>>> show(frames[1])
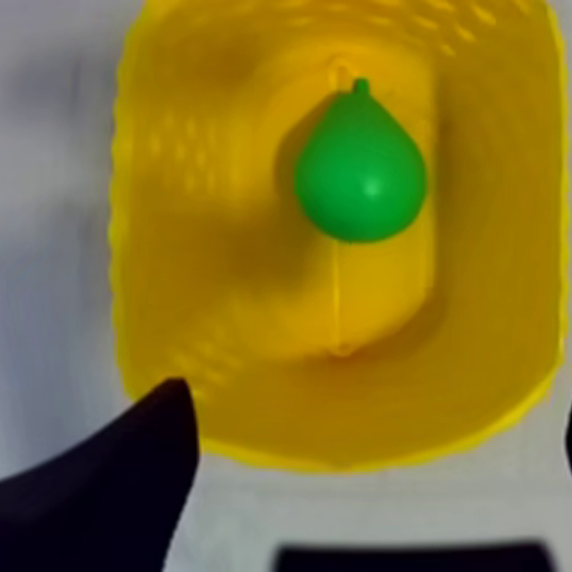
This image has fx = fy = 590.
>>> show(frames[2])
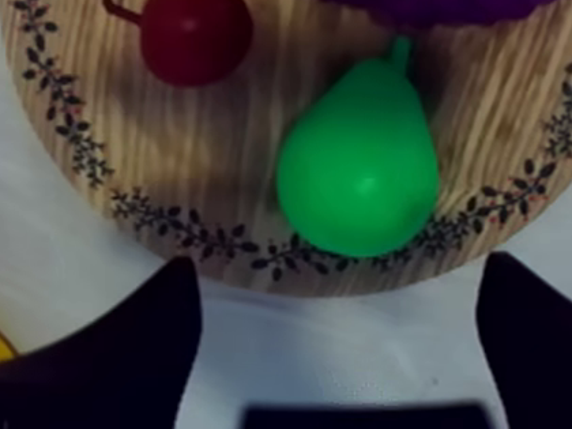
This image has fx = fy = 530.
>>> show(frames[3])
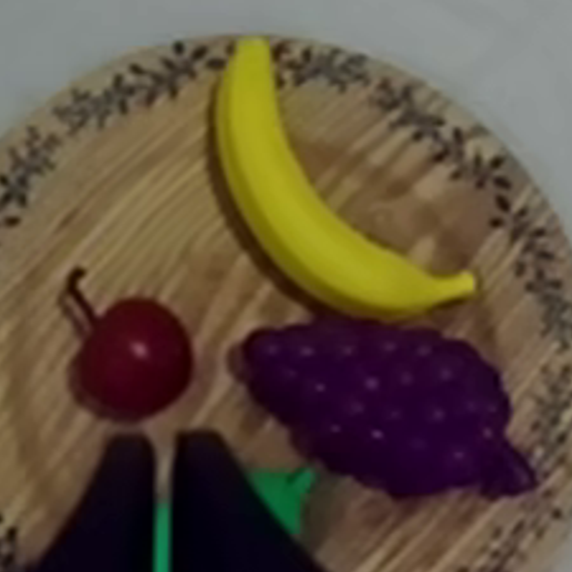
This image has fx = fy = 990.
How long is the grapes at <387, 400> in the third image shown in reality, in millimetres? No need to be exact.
116 millimeters.

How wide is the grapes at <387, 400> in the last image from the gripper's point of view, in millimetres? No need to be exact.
Around 73 millimeters across.

